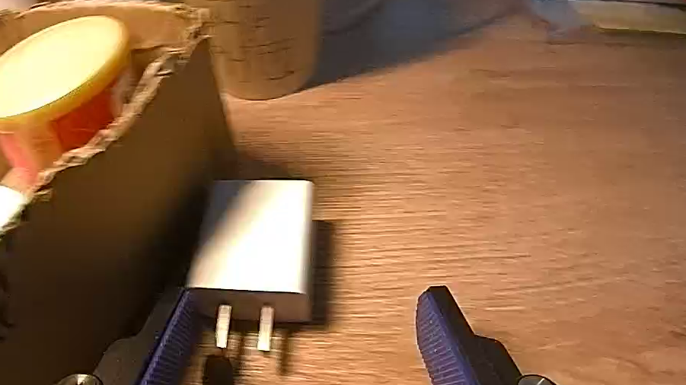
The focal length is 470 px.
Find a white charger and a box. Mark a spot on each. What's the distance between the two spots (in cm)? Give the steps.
White charger: pixel (250, 269), depth ≈ 13.2 cm
Box: pixel (90, 252), depth ≈ 10.8 cm
Offset in the image plane ≈ 3.9 cm
Depth offset = 13.2 - 10.8 = 2.4 cm
Total distance = √(offset in the image plane² + depth offset²) = √(3.9² + 2.4²) = 4.6 cm
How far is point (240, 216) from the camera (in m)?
0.145
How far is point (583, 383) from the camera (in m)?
0.115
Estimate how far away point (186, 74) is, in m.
0.127
